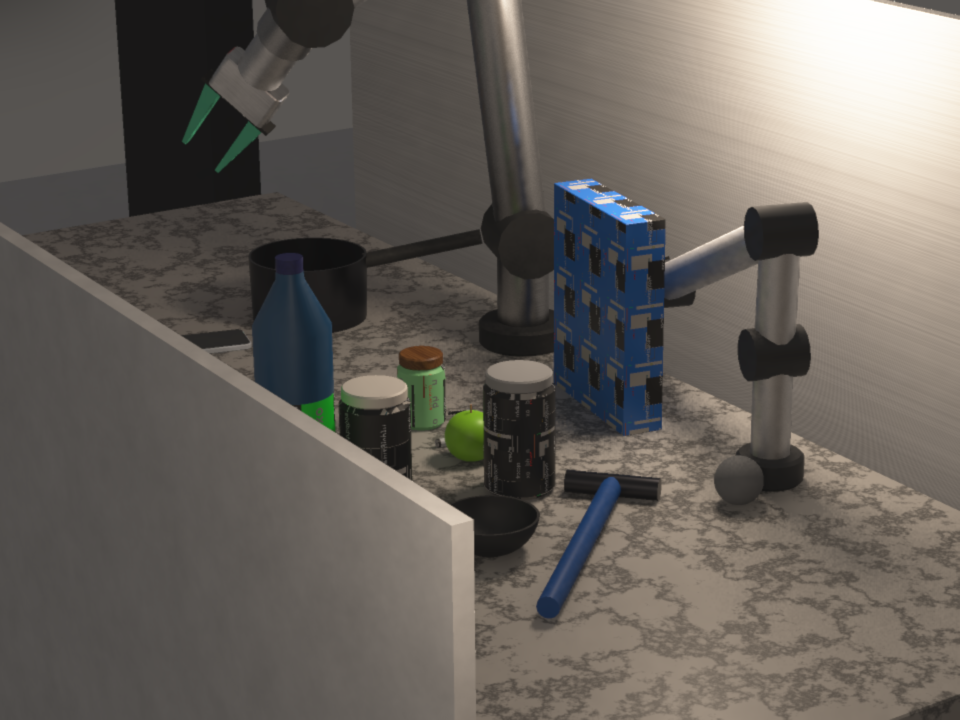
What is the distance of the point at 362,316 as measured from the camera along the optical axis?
3118 millimetres

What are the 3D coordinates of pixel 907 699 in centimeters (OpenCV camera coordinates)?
(40.5, 32.1, 205.2)

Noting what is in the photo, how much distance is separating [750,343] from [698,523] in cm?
21.7

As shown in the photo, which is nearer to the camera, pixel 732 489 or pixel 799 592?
pixel 799 592

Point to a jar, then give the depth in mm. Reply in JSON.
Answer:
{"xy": [424, 385], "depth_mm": 2693}

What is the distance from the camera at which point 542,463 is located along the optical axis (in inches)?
98.26

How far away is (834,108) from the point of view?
2760 millimetres

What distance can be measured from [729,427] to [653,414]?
0.327 feet

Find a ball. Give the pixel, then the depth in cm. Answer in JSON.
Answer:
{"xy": [738, 480], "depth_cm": 245.6}

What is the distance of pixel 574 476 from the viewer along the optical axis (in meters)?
2.513

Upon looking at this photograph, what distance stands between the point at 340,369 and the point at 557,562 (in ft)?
2.226

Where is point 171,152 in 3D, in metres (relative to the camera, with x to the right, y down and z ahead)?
(-0.792, -0.533, 5.563)

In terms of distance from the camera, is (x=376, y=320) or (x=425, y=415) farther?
(x=376, y=320)

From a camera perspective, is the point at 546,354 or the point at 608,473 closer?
the point at 608,473

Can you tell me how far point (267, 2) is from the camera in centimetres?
262.3

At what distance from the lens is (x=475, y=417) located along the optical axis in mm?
2598

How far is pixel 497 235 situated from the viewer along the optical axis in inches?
115.41

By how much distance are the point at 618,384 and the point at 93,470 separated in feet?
2.301

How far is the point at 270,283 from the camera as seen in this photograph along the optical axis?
3.057 meters
